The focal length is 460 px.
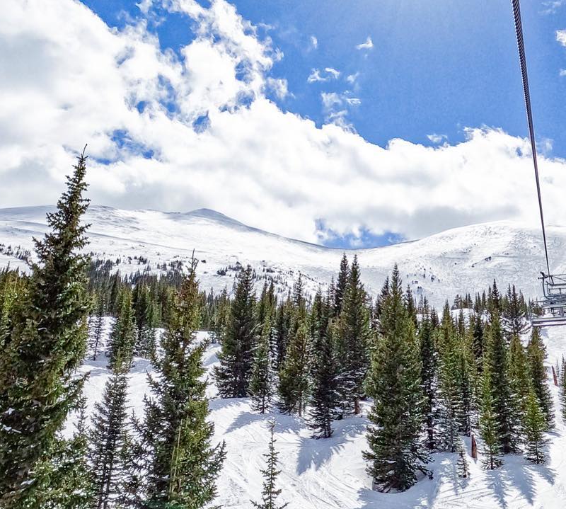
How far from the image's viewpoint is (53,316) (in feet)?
45.0

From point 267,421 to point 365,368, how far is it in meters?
13.6

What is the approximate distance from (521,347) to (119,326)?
203 feet

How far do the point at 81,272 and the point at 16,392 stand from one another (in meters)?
3.42

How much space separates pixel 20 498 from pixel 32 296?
502cm

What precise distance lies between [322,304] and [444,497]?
1602 inches

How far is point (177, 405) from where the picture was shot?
52.5 feet

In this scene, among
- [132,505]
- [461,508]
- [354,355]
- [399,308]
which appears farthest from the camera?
[354,355]

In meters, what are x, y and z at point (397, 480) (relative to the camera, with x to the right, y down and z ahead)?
(8.81, 16.76, 34.43)

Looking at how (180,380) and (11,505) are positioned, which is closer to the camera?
(11,505)

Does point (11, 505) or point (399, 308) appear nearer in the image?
point (11, 505)

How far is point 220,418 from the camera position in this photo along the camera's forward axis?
49.2 metres

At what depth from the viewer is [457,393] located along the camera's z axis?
47.0m

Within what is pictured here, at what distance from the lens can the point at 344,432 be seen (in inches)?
1857

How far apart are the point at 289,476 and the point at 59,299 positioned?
29117 millimetres

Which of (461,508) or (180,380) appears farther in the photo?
(461,508)

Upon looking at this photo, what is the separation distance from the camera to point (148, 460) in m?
16.2

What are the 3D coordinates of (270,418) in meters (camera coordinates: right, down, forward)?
(-0.75, 16.76, 48.92)

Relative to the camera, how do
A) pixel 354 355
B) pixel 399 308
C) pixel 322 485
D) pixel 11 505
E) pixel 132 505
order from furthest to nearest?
pixel 354 355, pixel 399 308, pixel 322 485, pixel 132 505, pixel 11 505

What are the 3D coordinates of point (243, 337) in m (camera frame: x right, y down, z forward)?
(-4.58, 10.74, 61.74)

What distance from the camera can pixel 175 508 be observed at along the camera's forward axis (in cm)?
1488

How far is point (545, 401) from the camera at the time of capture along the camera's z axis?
53.3m

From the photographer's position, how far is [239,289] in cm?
6421
